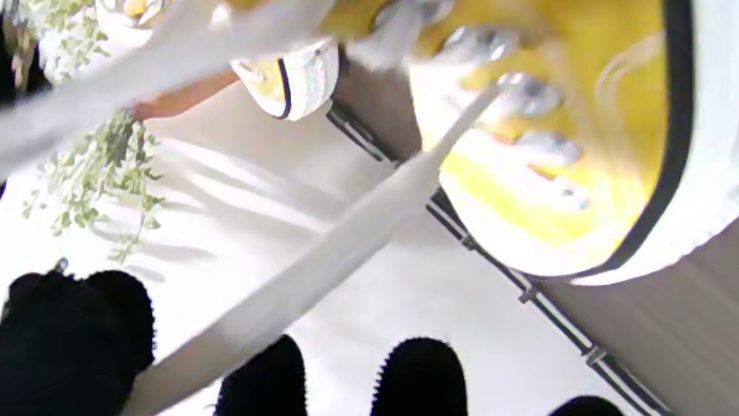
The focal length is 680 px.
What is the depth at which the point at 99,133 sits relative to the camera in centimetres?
50.0

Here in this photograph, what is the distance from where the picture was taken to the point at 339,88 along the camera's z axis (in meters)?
0.46

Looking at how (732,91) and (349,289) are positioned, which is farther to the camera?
(349,289)

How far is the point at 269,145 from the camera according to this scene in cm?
49.3

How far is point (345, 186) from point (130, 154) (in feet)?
0.53

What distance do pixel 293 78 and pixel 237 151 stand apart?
13.2 centimetres

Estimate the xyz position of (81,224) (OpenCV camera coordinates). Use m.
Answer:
(-0.210, 0.010, 0.468)

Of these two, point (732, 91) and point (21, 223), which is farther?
point (21, 223)

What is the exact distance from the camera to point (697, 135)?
0.405ft

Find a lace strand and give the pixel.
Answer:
(305, 271)

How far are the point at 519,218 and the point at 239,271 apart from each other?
310 millimetres

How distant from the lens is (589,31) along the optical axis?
0.364 feet

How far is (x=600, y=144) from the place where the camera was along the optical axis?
0.434 ft

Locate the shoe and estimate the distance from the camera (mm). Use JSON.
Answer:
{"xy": [553, 22], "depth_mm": 110}

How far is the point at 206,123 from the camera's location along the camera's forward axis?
0.50 meters

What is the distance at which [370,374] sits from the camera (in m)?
0.42

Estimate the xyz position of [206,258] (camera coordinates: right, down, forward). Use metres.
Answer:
(-0.112, 0.034, 0.457)

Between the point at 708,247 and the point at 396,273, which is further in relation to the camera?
the point at 396,273

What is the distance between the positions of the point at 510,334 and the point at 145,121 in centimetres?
29.8
